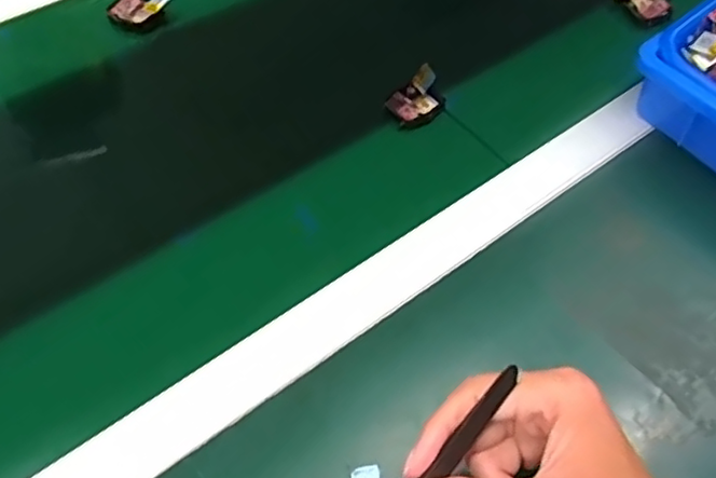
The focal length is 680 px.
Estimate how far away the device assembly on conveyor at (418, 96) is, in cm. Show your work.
Opposite edges: (390, 114), (434, 71)
Physical size ≈ 5.0 cm
Apparent size = √((434 − 390)² + (114 − 71)²) = 62 px
Depth = focal length × physical size / apparent size = 680 × 5.0 / 62 = 54.8 cm
